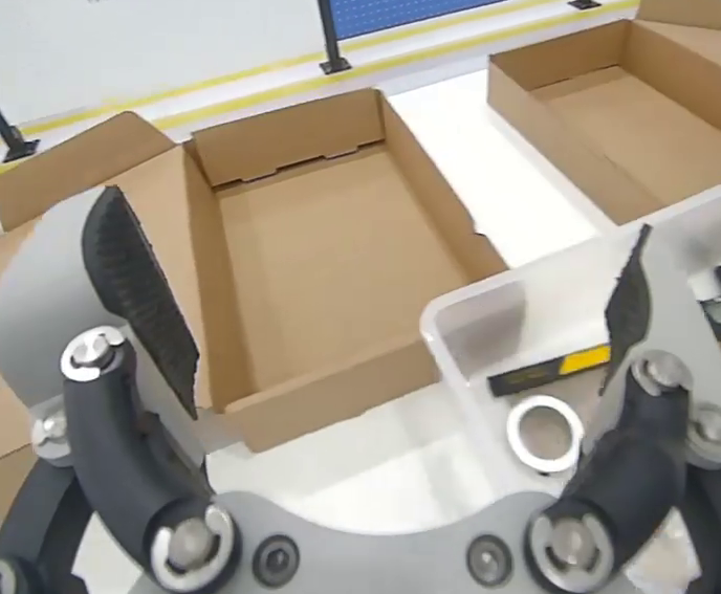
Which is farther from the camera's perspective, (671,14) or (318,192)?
(671,14)

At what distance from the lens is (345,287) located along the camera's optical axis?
0.451 meters

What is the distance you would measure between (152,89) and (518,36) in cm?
182.6

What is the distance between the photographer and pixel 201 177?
1.737ft

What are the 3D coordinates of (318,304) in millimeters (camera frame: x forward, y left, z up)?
(444, 36, -6)

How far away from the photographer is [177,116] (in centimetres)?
223.8

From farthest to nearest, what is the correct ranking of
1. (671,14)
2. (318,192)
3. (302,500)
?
(671,14) → (318,192) → (302,500)

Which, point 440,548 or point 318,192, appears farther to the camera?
point 318,192

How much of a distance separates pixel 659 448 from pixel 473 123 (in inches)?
22.07

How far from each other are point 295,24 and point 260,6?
18.0 centimetres

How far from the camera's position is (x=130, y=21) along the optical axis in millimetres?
1990

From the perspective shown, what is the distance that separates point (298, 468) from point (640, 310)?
30.7 centimetres

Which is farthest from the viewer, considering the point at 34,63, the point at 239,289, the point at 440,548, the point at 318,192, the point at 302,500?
the point at 34,63

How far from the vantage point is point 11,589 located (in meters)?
0.076

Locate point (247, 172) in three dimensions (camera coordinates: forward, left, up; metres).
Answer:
(0.548, 0.124, 0.136)

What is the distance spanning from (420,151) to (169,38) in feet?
6.889

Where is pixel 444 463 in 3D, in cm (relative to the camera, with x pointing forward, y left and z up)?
(35.3, -5.7, -11.0)

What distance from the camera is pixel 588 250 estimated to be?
317 millimetres

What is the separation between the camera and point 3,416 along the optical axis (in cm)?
38.1

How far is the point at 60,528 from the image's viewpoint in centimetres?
8.9

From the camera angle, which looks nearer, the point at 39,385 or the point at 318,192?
the point at 39,385

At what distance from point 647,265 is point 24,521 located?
122 millimetres

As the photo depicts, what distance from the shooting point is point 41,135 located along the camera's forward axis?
2.274 metres
